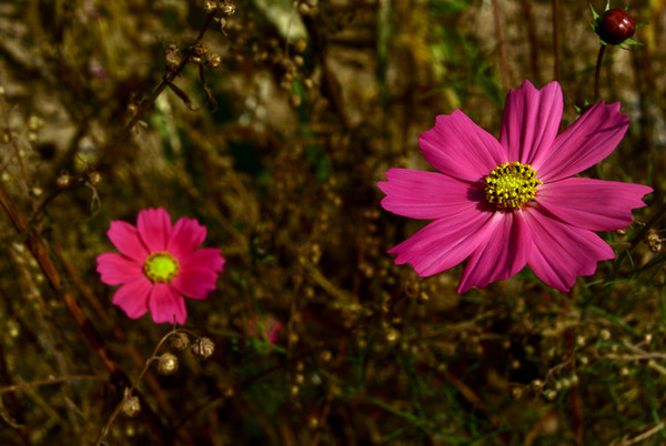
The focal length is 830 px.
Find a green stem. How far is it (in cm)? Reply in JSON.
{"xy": [598, 72], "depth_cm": 20.9}
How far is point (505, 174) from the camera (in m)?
0.237
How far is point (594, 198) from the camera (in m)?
0.216
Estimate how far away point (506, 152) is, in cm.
24.2
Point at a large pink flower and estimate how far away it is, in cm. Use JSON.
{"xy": [515, 194], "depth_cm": 23.4}
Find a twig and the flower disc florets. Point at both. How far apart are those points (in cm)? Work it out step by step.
Twig: pixel (154, 94), depth ≈ 20.2 cm
Flower disc florets: pixel (511, 185), depth ≈ 23.6 cm
Difference across the image ≈ 9.7 cm
Depth difference = 23.6 − 20.2 = 3.4 cm
Straight-line distance = √(difference across the image² + depth difference²) = √(9.7² + 3.4²) = 10.3 cm
